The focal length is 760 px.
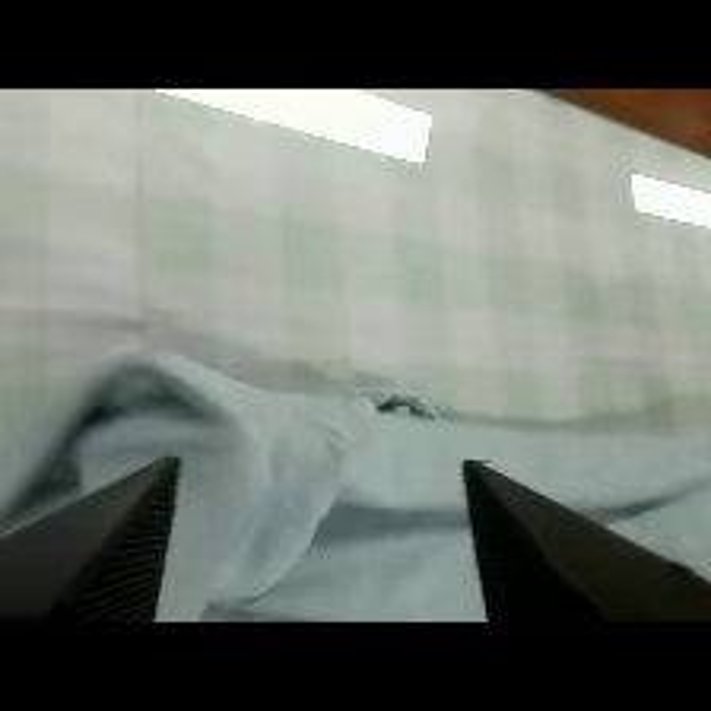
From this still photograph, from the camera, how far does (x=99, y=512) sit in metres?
0.098

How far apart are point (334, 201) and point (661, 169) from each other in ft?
1.223

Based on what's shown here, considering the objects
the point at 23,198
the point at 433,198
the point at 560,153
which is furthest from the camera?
the point at 560,153

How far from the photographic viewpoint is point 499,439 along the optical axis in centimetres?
46.6

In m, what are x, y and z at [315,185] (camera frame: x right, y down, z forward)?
(-0.008, -0.100, 0.418)

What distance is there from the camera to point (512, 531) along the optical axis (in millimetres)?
102

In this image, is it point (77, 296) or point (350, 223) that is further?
point (350, 223)

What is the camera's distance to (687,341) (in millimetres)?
623

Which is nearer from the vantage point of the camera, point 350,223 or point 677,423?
point 350,223

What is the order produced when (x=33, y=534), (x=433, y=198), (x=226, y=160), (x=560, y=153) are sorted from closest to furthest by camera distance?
1. (x=33, y=534)
2. (x=226, y=160)
3. (x=433, y=198)
4. (x=560, y=153)

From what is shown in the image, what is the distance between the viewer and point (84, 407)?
317 millimetres

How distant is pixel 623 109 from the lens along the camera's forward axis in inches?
25.05

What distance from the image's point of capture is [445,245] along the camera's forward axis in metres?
0.472

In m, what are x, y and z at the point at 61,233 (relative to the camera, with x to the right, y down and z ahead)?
(-0.116, -0.058, 0.327)

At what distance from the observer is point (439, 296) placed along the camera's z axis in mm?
460

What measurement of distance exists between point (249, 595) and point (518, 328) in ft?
0.845

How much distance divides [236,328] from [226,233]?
0.160ft

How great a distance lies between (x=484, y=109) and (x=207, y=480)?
1.090 ft

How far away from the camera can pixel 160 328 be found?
0.345 metres

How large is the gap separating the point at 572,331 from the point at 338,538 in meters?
0.251

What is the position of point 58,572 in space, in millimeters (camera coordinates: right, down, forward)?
(-29, 22, 81)

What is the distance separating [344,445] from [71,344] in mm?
144
